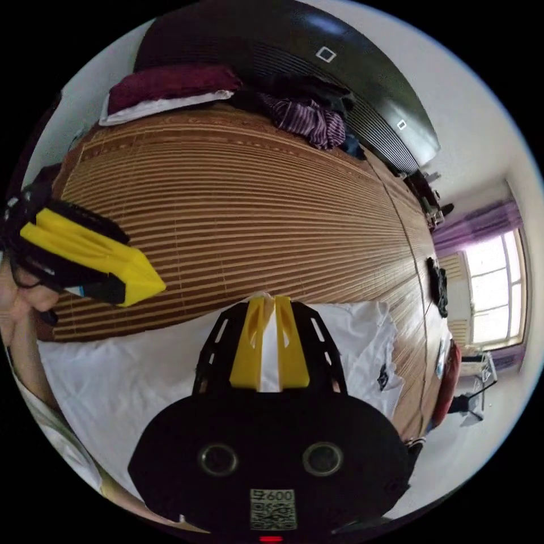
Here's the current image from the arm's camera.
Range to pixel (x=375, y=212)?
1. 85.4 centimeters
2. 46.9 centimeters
2. 46.9 centimeters
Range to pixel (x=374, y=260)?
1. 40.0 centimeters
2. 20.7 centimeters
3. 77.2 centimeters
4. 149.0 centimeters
1. 40.0 centimeters
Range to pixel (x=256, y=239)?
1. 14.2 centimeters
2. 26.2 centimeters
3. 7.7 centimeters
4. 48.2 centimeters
2. 26.2 centimeters
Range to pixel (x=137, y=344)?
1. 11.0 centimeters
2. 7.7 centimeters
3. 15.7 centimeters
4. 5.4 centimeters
3. 15.7 centimeters
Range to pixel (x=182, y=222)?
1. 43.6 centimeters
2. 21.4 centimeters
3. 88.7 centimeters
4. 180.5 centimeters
2. 21.4 centimeters
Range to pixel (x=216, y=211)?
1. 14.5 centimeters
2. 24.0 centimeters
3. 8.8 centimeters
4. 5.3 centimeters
2. 24.0 centimeters
